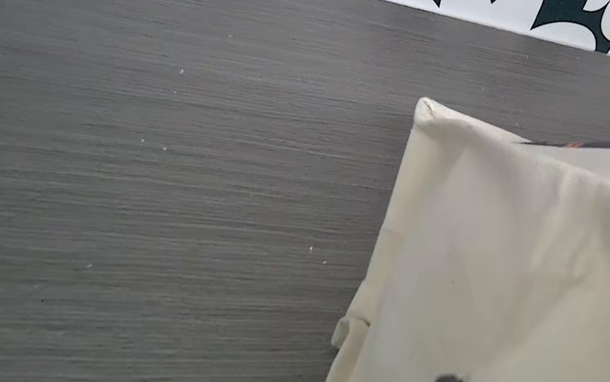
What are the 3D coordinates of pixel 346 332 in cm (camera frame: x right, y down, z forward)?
(2.7, 7.8, 29.1)

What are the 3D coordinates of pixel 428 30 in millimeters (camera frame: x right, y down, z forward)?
(129, -161, 472)

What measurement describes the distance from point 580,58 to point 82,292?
508 millimetres

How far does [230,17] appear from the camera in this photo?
44.8 centimetres

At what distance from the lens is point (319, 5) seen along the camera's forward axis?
473 mm

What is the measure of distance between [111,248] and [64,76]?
0.14m

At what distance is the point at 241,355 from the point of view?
0.28 metres

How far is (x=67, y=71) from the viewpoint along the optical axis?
393mm

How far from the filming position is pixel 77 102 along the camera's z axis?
1.242ft

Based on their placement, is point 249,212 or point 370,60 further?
point 370,60

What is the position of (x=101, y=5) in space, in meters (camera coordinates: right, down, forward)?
(-0.157, -0.145, 0.439)

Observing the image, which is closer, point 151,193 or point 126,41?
point 151,193

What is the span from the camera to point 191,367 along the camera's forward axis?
0.925ft

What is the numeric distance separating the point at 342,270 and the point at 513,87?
265mm

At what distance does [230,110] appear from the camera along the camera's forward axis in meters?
0.39

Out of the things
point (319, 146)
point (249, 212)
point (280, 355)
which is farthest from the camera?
point (319, 146)

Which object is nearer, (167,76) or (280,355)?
(280,355)

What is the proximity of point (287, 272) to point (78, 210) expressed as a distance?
0.411 ft

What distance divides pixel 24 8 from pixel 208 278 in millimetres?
263

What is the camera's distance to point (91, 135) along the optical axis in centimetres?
36.3

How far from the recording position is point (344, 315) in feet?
0.97

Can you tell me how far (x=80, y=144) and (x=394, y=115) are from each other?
21.8cm

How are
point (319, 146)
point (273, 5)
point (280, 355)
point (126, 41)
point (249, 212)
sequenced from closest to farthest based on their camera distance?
point (280, 355), point (249, 212), point (319, 146), point (126, 41), point (273, 5)
